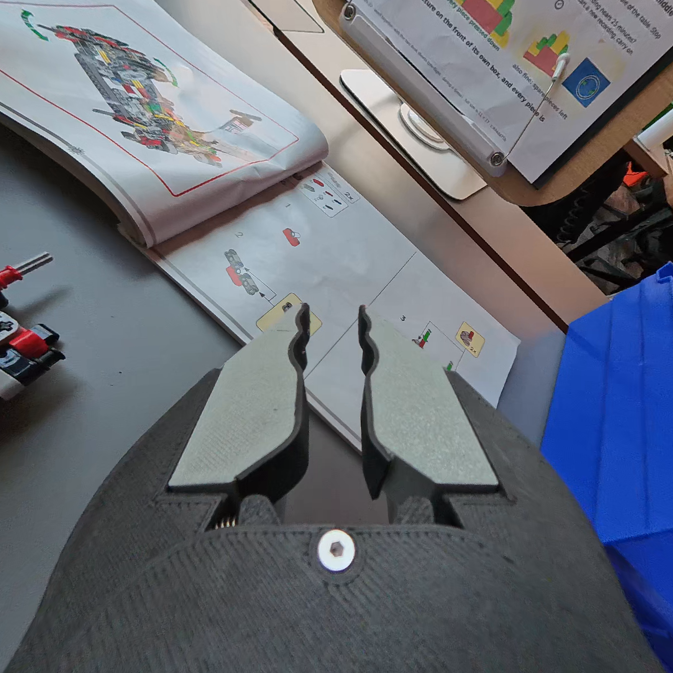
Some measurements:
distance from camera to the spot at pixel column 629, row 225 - 143.0 cm.
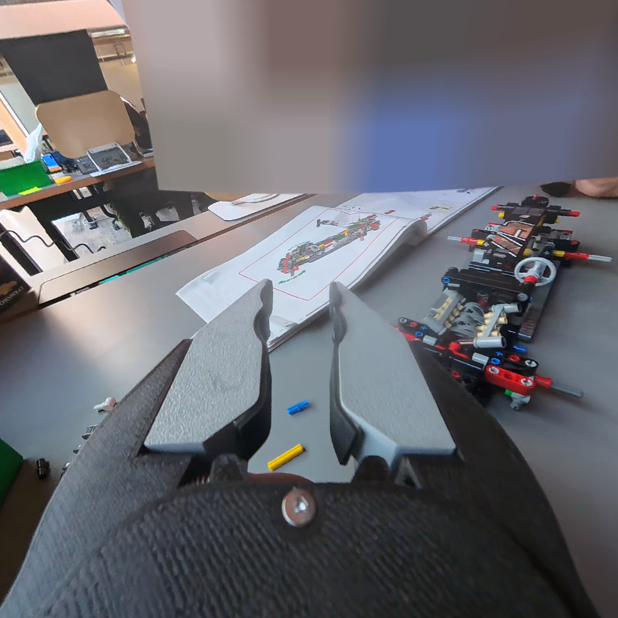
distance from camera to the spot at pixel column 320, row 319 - 27.7 cm.
